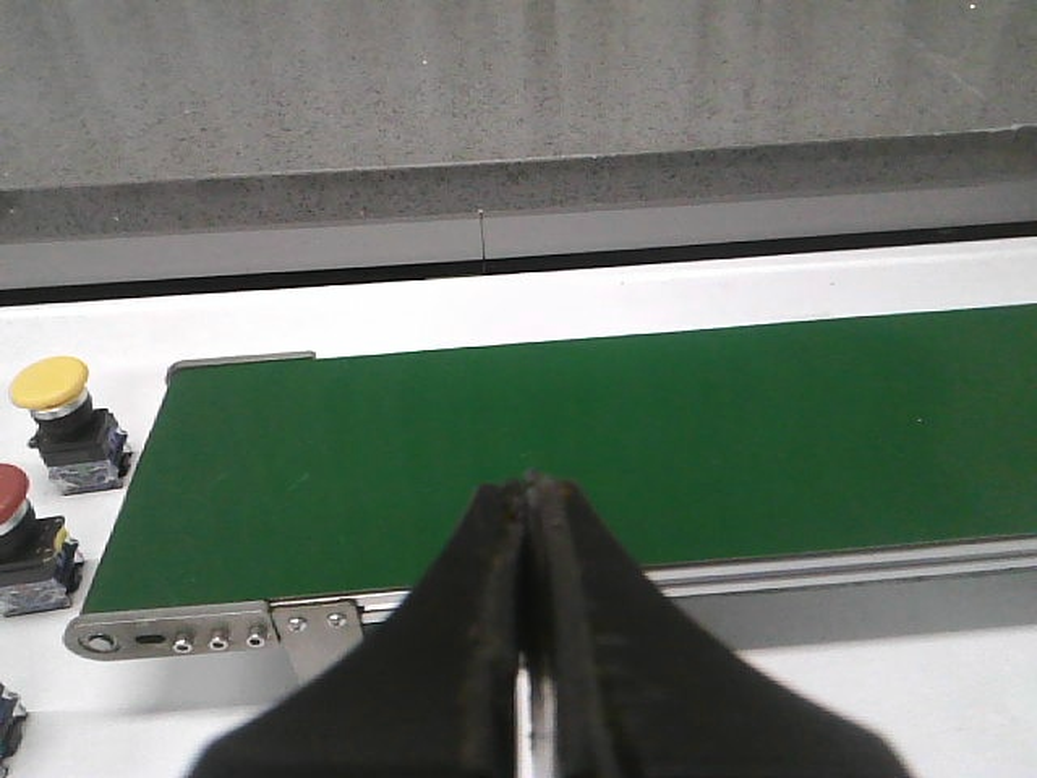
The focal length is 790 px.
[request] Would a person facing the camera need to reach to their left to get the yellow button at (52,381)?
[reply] no
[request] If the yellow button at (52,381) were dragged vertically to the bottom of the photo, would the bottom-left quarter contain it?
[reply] yes
